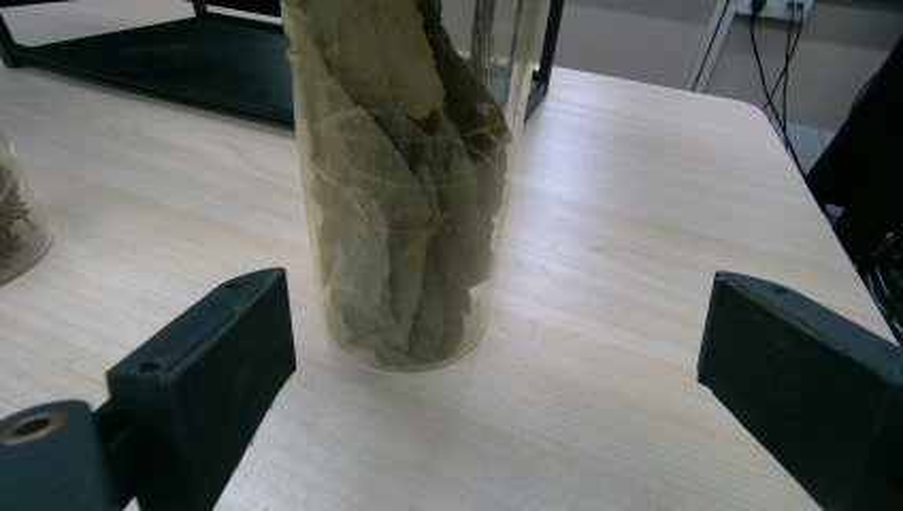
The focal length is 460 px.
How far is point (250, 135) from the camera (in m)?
0.30
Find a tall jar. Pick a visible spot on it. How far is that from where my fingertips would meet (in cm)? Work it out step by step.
Where the fingertips would meet: pixel (487, 282), depth ~ 11.2 cm
Tall jar: pixel (412, 69), depth ~ 10.6 cm
Forward = object depth - fingertip depth = 10.6 - 11.2 = -0.6 cm
Right of the fingertips ~ -1.8 cm
Down from the fingertips ~ -4.9 cm
Straight-line distance = sqrt(forward**2 + right**2 + down**2) = sqrt((-0.6)**2 + (-1.8)**2 + (-4.9)**2) = 5.3 cm
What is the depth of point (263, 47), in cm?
43.7
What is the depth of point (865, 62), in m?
1.31
